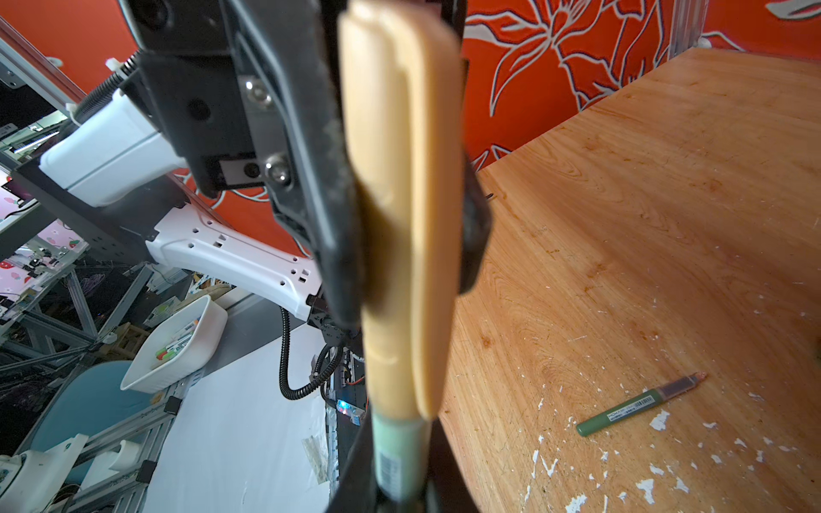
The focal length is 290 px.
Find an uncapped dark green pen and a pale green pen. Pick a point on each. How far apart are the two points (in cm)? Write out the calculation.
Uncapped dark green pen: at (639, 404), depth: about 27.1 cm
Pale green pen: at (397, 449), depth: about 5.7 cm
Gap in the image plane: about 24.7 cm
Depth gap = 27.1 - 5.7 = 21.4 cm
Total distance = sqrt(gap in the image plane^2 + depth gap^2) = sqrt(24.7^2 + 21.4^2) = 32.7 cm
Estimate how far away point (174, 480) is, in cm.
48.3
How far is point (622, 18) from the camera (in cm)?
55.2
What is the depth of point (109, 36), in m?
0.44
